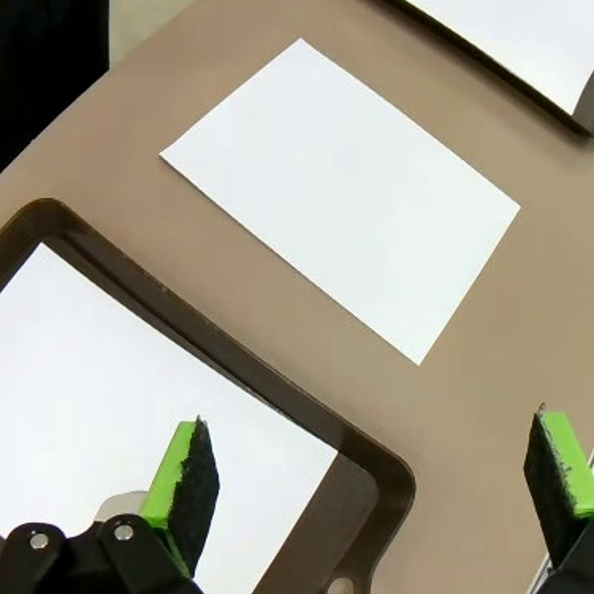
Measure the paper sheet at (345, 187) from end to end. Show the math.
True span ≈ 29.5 cm
Edge pixels: (229, 95), (469, 287)
Span in the image = √((469 - 229)² + (287 - 95)²) = 307 px
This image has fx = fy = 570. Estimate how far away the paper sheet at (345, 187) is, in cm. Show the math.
Distance = focal length · true span / span in the image = 570 · 29.5 / 307 = 54.8 cm
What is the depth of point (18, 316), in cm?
39.9
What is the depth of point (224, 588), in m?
0.368
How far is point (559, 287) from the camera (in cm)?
55.9
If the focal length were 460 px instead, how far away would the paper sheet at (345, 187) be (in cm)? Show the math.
Distance = focal length · true span / span in the image = 460 · 29.5 / 307 = 44.2 cm
